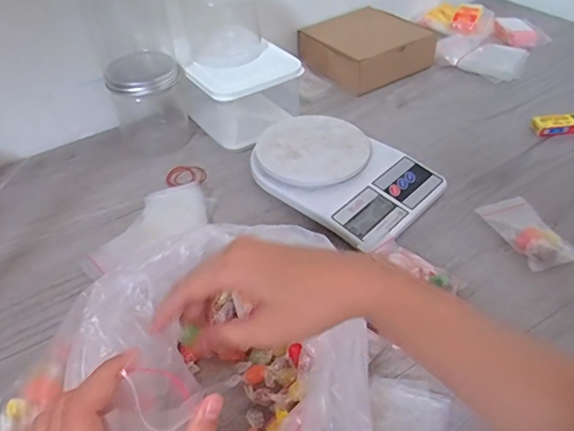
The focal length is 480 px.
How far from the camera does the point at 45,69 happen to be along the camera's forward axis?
596mm

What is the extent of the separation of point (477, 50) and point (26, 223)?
28.13 inches

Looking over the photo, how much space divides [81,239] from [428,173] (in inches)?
15.49

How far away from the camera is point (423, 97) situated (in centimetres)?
70.4

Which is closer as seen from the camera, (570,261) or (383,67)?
(570,261)

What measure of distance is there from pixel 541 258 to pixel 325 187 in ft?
0.74

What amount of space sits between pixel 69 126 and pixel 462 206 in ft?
1.70

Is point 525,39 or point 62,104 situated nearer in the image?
point 62,104

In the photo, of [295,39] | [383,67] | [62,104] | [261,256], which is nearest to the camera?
[261,256]

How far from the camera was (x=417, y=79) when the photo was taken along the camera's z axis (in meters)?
0.74

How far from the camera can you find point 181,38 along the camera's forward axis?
1.964 ft

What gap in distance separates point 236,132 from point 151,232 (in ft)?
0.66

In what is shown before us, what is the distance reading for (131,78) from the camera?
572 mm

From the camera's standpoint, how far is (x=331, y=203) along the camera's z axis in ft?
1.66

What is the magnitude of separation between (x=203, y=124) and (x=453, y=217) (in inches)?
14.01

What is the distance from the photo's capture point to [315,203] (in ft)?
1.67

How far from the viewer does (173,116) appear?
26.44 inches

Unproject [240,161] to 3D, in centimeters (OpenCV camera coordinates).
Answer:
(-5.9, -6.8, 59.9)

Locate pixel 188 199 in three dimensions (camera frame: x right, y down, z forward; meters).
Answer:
(-0.110, -0.018, 0.533)

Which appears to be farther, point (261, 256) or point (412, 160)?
point (412, 160)

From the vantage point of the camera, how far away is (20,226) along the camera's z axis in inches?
21.03

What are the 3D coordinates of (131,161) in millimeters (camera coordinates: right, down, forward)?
(-206, -72, 628)

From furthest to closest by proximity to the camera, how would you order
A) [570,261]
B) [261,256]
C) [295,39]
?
[295,39] → [570,261] → [261,256]
